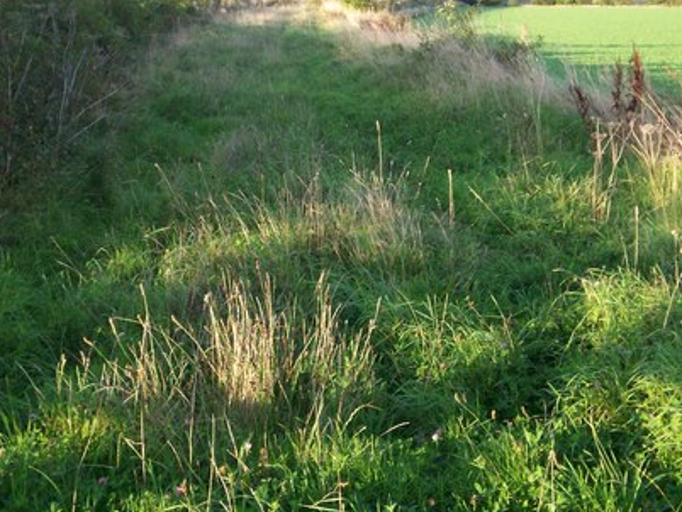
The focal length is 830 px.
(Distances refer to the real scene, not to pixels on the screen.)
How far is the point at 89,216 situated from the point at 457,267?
3.70m

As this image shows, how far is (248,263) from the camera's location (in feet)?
19.5

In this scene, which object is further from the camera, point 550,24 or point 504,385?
point 550,24

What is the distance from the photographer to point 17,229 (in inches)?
276

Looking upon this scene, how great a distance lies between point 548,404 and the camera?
14.8ft

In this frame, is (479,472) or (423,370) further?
(423,370)

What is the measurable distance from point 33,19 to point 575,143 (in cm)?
678

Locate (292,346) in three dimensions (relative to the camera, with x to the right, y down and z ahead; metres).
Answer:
(-0.26, 0.48, 4.50)

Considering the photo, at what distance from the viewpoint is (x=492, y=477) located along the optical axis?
12.2 ft

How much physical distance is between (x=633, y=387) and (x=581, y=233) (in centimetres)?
266

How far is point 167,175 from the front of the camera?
29.7ft

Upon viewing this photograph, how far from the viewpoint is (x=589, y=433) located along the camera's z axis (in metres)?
4.16

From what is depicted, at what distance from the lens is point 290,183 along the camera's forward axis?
8.23 m

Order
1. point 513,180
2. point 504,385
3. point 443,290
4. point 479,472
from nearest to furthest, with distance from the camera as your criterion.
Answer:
point 479,472 → point 504,385 → point 443,290 → point 513,180

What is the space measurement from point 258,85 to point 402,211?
981 centimetres

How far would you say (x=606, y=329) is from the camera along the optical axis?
503cm

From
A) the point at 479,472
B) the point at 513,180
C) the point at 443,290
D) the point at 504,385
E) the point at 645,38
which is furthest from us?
the point at 645,38

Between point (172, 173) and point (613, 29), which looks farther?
point (613, 29)

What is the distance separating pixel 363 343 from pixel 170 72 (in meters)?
13.6

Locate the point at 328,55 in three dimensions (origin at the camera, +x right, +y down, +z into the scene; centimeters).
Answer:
(-33, -525, 2148)

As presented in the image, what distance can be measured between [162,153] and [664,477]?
25.6 ft

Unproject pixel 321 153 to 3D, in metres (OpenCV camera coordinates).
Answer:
(-0.23, -1.20, 9.69)

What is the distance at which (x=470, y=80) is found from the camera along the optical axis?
12.7 m
